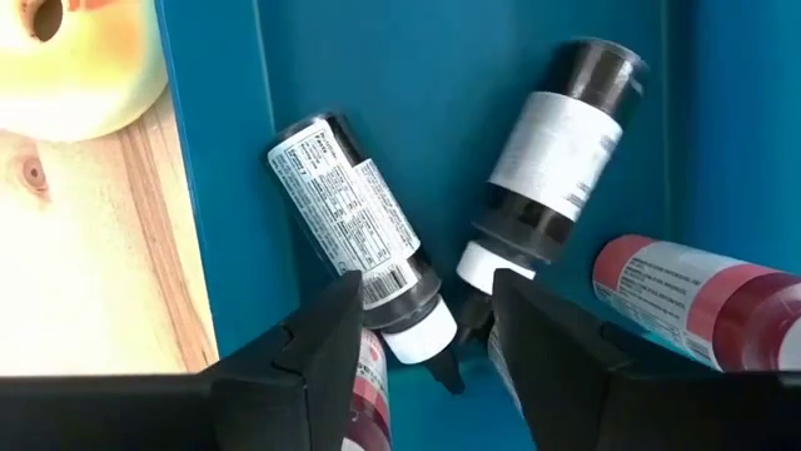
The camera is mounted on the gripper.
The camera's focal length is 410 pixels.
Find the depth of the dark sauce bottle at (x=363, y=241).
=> Roughly 14.3 centimetres.
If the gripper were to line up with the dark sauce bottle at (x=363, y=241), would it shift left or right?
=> Left.
